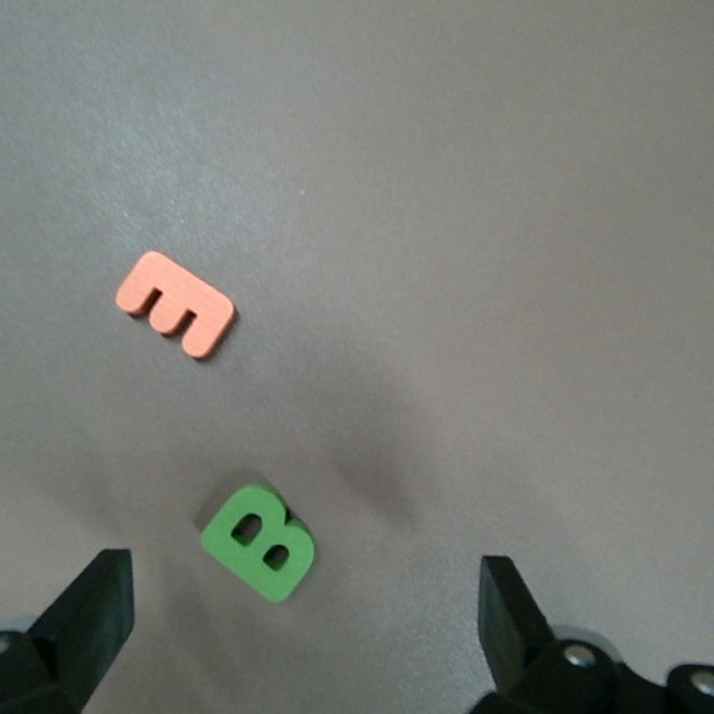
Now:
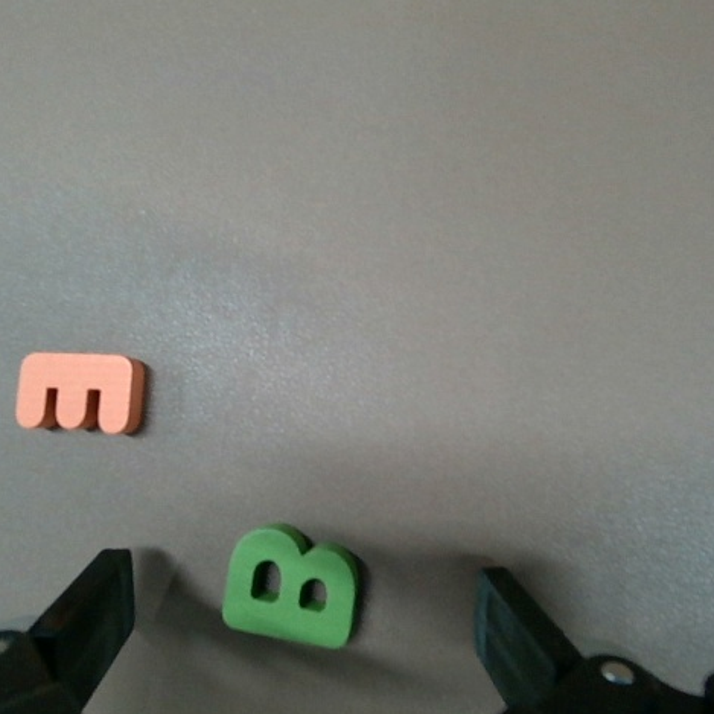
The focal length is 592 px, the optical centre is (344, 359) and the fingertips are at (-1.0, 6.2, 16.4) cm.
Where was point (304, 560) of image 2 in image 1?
[282, 528]
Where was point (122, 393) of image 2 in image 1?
[213, 328]
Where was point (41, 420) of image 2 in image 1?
[135, 310]
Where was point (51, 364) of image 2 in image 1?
[167, 270]
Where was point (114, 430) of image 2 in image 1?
[192, 353]
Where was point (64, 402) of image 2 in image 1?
[162, 307]
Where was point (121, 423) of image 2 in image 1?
[199, 351]
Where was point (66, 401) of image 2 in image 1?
[164, 307]
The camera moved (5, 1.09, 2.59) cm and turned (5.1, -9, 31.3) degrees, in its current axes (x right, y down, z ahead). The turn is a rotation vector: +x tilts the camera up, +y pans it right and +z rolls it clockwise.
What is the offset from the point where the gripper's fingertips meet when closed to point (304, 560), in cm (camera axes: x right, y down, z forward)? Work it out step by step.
Match in image 1: (282, 528)
Lens distortion: small
Corrected for the turn = (282, 528) rotated by (-5.1, 9, -31.3) degrees = (485, 569)
Parallax in x = 485 - 304 = 181 px
Pixels from centre = 485 - 344 = 141 px
Depth = (focal length * move right - pixels from centre * move ahead) / parallax = (592 * 5 - 141 * 2.59) / 181 = (2960 - 365.19) / 181 = 2594.81 / 181 = 14.3 cm
Right of the camera = (x - centre x) * depth / focal length = (304 - 344) * 14.3 / 592 = -1.0 cm
Down from the camera = (y - centre y) * depth / focal length = (560 - 359) * 14.3 / 592 = 4.9 cm
From the fingertips = (right, down, depth) - fingertips = (-1.0, 4.9, 14.3) - (-1.0, 6.2, 16.4) = (0.0, -1.3, -2.1) cm
Would closing now pinch that exact spot? maybe
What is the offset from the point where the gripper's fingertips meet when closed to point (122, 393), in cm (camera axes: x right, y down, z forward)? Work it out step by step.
Match in image 1: (213, 328)
Lens distortion: small
Corrected for the turn = (213, 328) rotated by (-5.1, 9, -31.3) degrees = (320, 425)
Parallax in x = 320 - 122 = 198 px
Pixels from centre = 320 - 344 = -24 px
Depth = (focal length * move right - pixels from centre * move ahead) / parallax = (592 * 5 - (-24) * 2.59) / 198 = (2960 - (-62.16)) / 198 = 3022.16 / 198 = 15.3 cm
Right of the camera = (x - centre x) * depth / focal length = (122 - 344) * 15.3 / 592 = -5.7 cm
Down from the camera = (y - centre y) * depth / focal length = (393 - 359) * 15.3 / 592 = 0.9 cm
From the fingertips = (right, down, depth) - fingertips = (-5.7, 0.9, 15.3) - (-1.0, 6.2, 16.4) = (-4.7, -5.3, -1.1) cm
Would closing now pinch that exact spot? no
